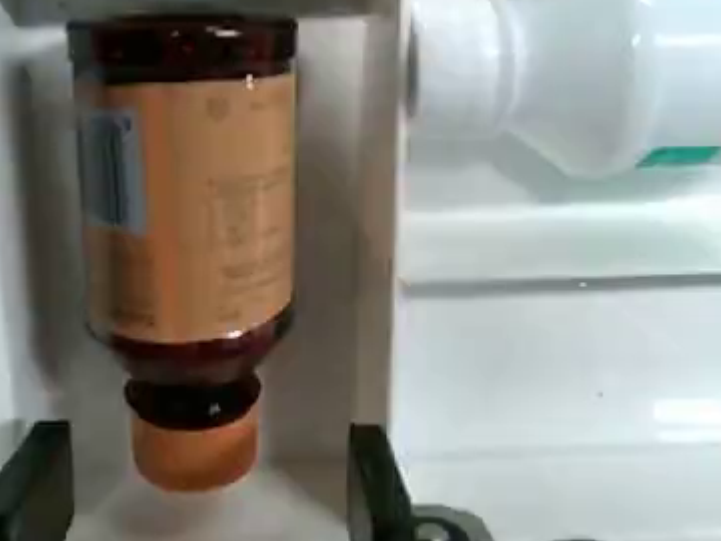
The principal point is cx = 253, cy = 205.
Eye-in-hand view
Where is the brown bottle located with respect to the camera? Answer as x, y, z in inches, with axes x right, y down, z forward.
-0.5, -0.7, 5.3
